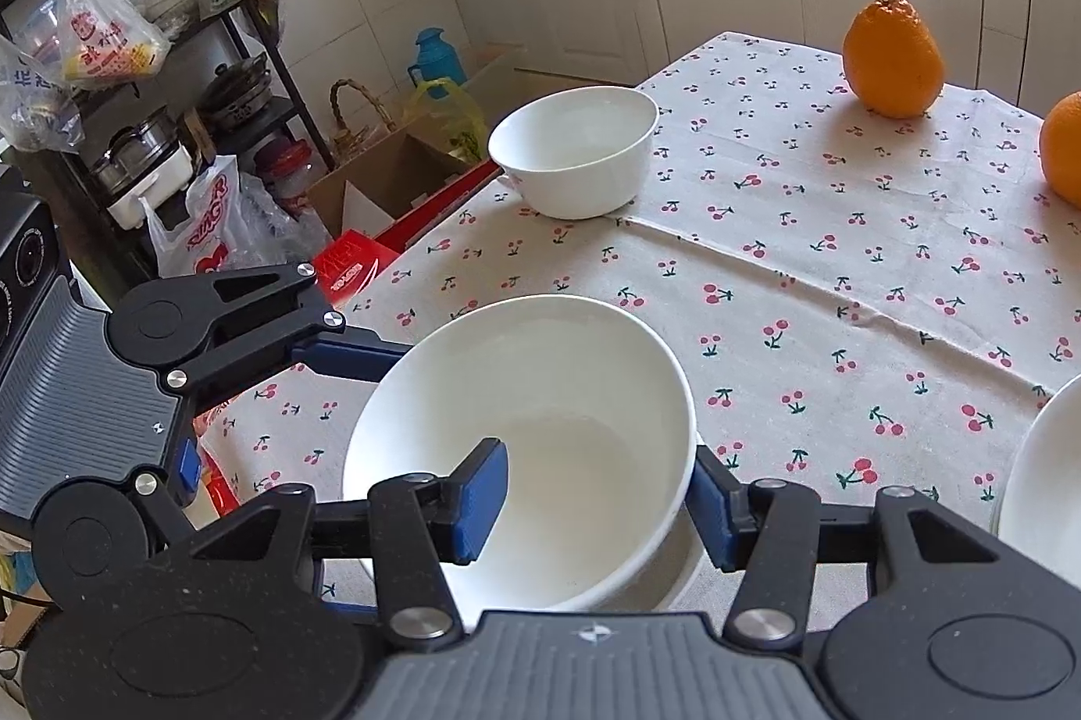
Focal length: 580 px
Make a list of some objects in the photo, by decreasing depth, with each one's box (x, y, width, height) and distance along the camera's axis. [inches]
1. blue plastic jug: [408, 27, 59, 73]; 60.9 in
2. black metal shelf: [213, 96, 85, 59]; 48.9 in
3. metal cooking pot: [195, 52, 74, 65]; 46.4 in
4. cardboard box: [308, 130, 159, 105]; 42.9 in
5. plastic bag: [140, 155, 183, 122]; 41.1 in
6. metal cooking pot: [91, 108, 86, 89]; 37.1 in

